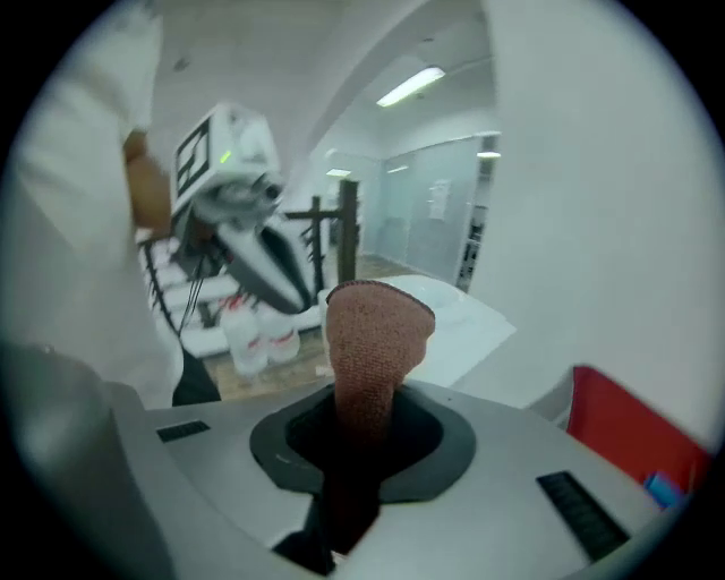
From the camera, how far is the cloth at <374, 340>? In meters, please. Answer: roughly 0.077 m
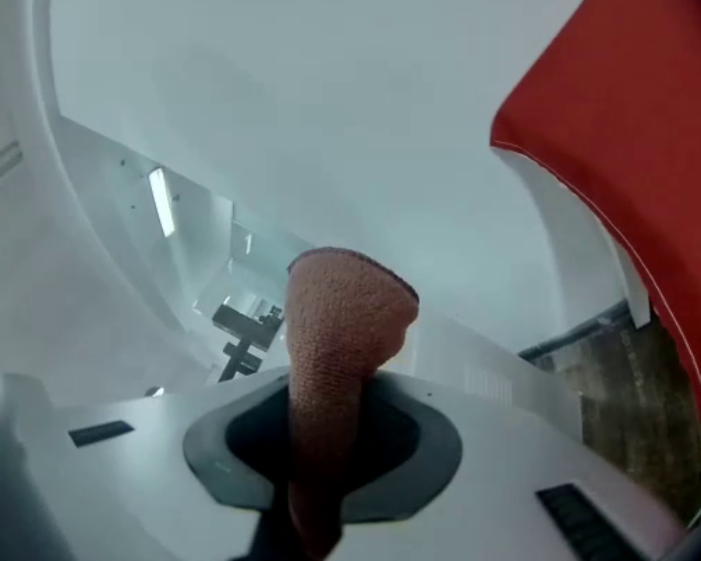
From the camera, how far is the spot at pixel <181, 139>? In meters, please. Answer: roughly 0.323 m
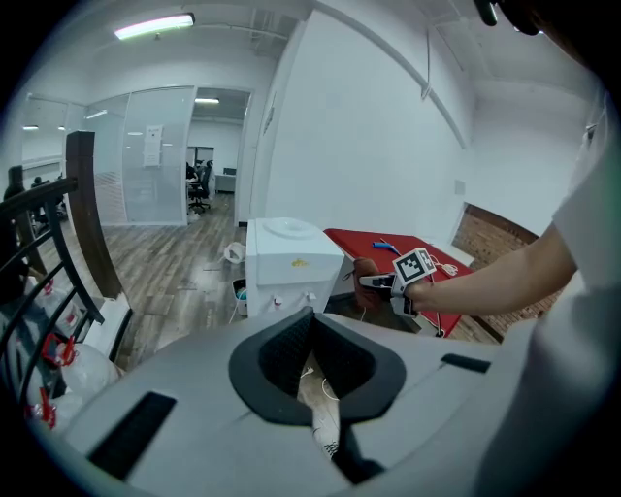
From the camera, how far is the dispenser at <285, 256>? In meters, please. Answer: roughly 0.378 m
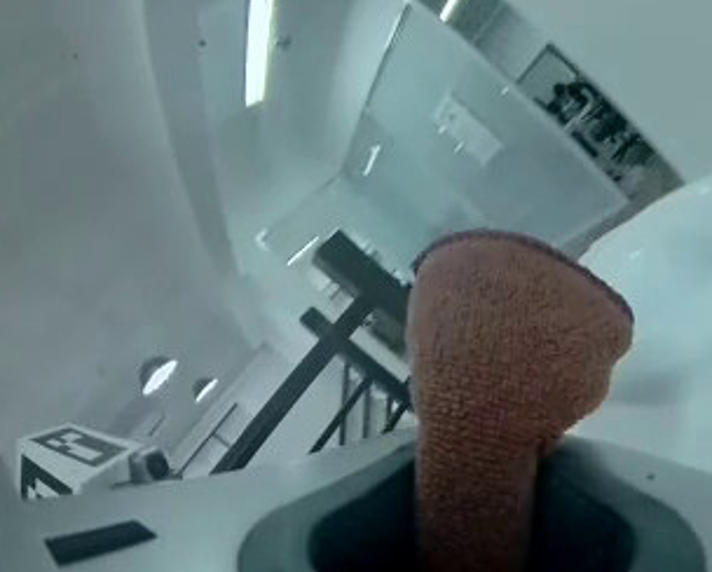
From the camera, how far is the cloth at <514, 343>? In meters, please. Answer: roughly 0.074 m
